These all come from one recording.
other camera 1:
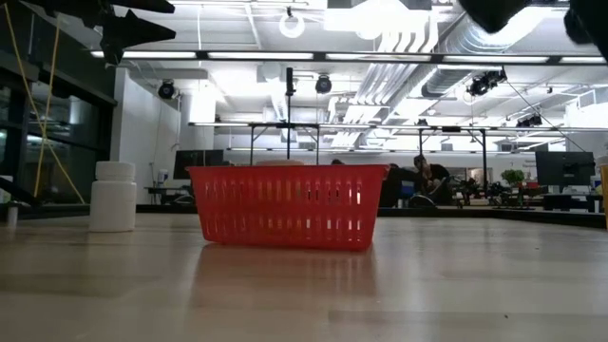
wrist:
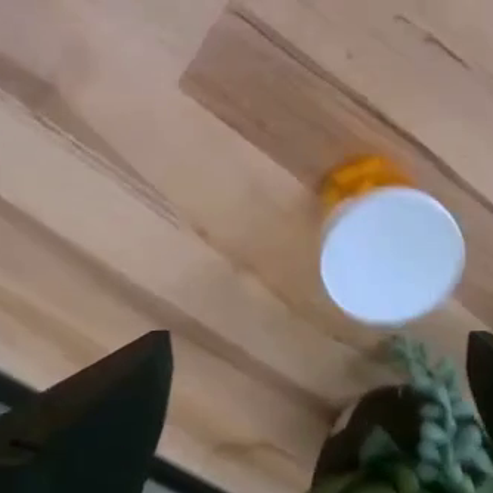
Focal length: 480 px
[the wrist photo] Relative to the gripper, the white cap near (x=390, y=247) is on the right.
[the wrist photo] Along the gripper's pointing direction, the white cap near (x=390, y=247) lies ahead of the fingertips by 4.4 centimetres.
